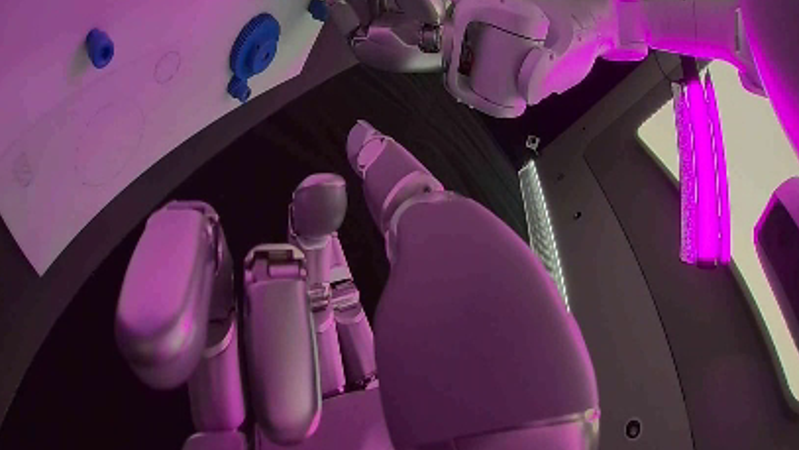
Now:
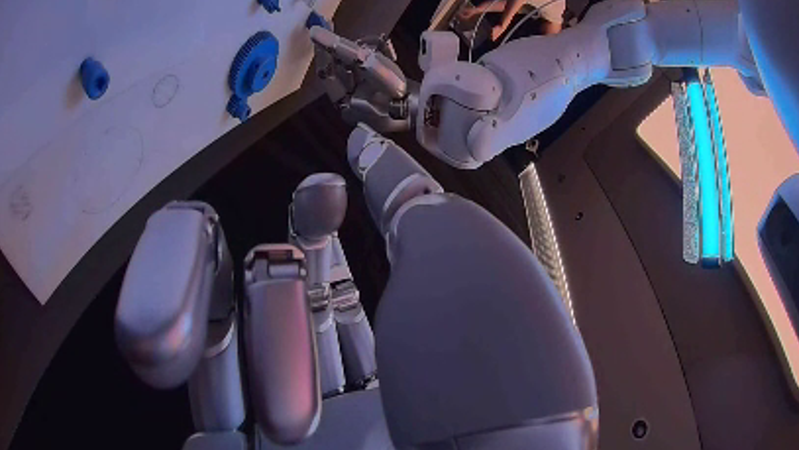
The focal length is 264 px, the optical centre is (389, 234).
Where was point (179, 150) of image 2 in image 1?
[179, 128]
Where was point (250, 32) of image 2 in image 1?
[252, 13]
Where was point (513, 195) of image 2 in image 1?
[512, 193]
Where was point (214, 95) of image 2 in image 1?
[215, 74]
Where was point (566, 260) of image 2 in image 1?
[564, 260]
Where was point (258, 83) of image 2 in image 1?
[258, 65]
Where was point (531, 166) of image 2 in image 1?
[530, 163]
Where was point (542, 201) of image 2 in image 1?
[541, 199]
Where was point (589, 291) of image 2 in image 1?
[586, 290]
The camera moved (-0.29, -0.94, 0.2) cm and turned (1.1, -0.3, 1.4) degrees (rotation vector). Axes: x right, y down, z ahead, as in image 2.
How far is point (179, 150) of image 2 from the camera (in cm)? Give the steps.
In image 1: (179, 128)
Lens distortion: too large to triangulate
Depth by eye ≈ 20.3 cm
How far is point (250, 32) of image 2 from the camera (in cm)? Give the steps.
In image 1: (252, 13)
Lens distortion: too large to triangulate
Depth by eye ≈ 19.5 cm
